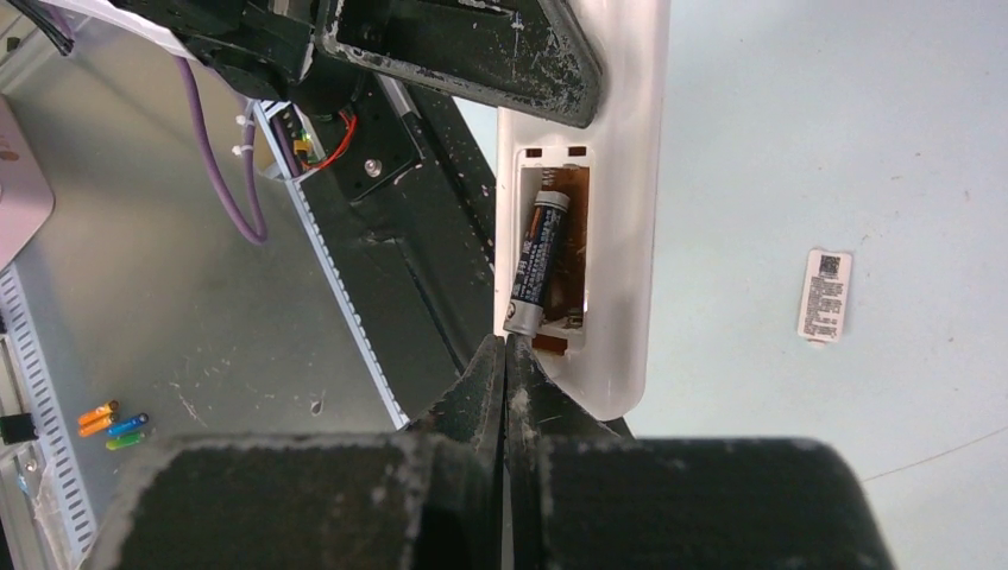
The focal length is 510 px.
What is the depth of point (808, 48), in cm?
32.8
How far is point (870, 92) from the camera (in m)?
0.32
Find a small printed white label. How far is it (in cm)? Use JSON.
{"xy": [825, 295], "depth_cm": 31.4}
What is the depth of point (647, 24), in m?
0.13
